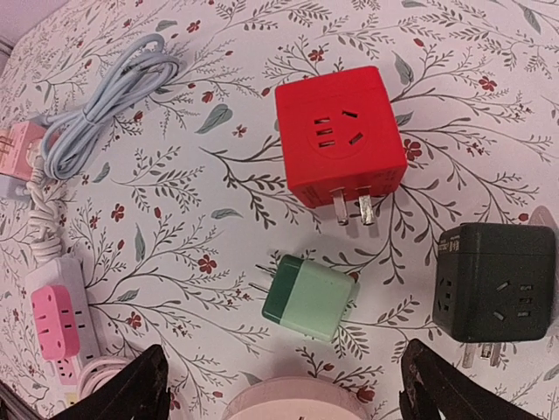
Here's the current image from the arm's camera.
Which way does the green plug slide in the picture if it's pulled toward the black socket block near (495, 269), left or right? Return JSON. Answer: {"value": "right"}
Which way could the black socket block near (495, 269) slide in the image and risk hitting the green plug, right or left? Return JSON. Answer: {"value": "left"}
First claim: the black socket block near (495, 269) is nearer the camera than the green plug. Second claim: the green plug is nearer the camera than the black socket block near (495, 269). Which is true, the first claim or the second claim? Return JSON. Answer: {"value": "the first claim"}
